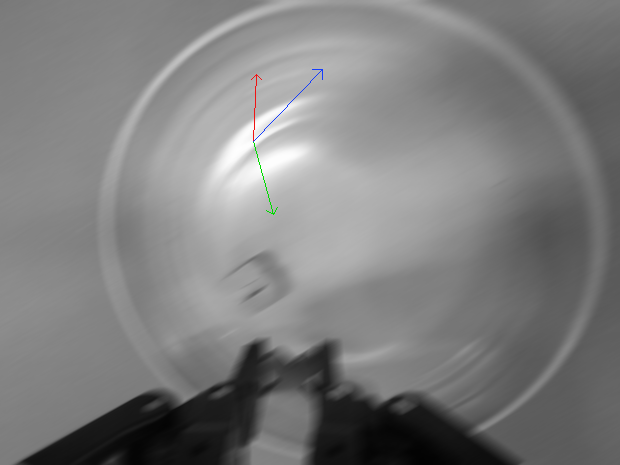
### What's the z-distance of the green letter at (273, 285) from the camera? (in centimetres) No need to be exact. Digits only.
17

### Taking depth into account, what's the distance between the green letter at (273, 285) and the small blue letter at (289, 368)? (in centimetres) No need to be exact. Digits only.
4

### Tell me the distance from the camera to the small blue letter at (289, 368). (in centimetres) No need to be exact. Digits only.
15

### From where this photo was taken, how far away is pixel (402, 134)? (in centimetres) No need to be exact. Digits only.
15

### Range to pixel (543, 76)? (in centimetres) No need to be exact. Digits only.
14

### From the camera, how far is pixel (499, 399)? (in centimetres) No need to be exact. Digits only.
16

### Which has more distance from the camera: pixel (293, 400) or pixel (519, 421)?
pixel (519, 421)

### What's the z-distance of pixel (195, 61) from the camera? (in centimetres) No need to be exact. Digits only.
14

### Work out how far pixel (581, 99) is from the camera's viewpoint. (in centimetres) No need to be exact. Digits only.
14

